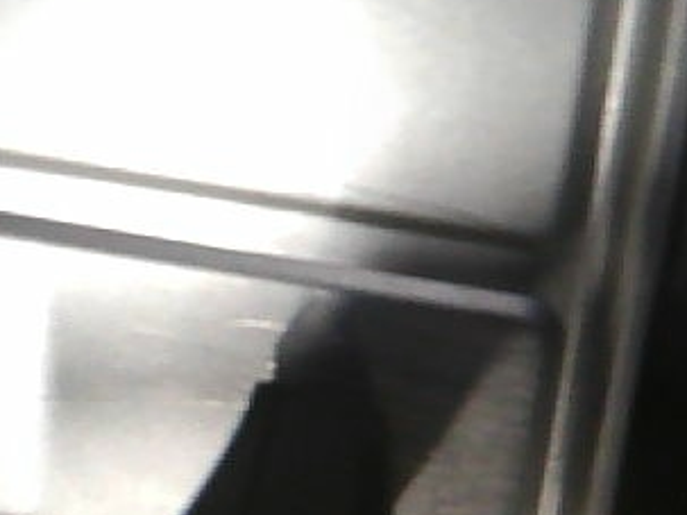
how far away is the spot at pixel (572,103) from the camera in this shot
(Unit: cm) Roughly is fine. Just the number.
11
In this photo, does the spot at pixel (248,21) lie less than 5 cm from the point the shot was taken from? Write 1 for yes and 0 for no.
0
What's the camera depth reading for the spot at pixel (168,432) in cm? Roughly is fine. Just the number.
13
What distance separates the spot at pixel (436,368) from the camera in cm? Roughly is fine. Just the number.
12
